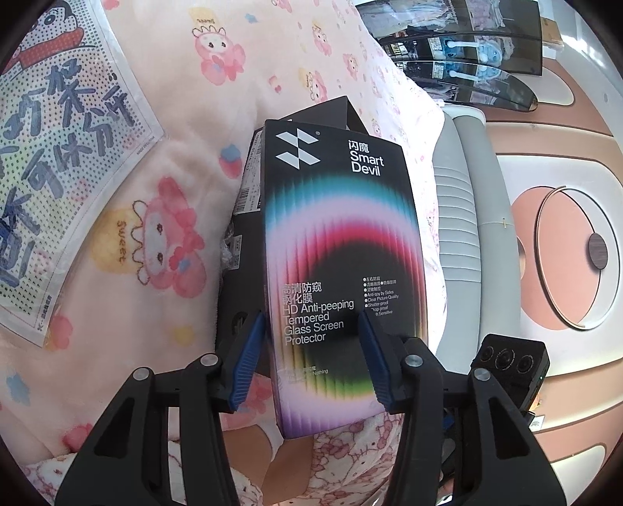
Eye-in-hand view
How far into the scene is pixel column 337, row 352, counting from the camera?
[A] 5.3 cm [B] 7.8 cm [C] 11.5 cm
C
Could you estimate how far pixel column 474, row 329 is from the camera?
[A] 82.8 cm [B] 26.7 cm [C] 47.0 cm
A
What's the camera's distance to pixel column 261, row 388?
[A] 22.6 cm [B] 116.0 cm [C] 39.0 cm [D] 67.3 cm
A
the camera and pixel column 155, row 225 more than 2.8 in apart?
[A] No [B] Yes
B
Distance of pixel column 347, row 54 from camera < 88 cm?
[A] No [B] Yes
B
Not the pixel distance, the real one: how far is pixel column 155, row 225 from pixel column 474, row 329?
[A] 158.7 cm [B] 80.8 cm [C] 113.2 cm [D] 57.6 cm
C
